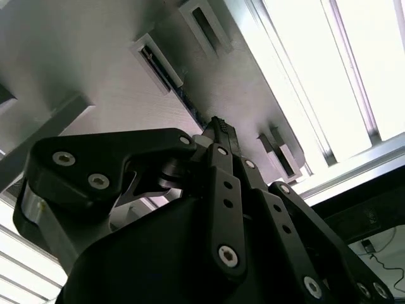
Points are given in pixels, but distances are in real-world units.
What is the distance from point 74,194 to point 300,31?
0.167 metres

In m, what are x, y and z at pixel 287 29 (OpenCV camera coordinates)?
(0.057, -0.080, 0.165)

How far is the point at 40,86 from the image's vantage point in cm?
17.7

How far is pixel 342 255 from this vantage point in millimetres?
90

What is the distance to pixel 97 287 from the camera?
0.052 meters

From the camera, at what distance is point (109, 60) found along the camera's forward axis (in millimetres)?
169

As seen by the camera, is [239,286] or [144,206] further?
[144,206]

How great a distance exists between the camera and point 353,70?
0.594 feet

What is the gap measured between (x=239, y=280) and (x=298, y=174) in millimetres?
148

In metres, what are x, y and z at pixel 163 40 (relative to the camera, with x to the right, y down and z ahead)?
(-0.025, -0.071, 0.163)

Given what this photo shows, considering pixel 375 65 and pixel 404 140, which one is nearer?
pixel 375 65

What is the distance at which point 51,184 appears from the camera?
7.1 cm

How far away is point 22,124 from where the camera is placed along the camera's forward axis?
0.631 feet

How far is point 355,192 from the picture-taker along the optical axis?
645mm

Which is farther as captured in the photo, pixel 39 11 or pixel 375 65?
pixel 375 65

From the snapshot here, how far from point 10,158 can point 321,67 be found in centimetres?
19.7

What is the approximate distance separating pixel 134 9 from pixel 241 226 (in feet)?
0.472
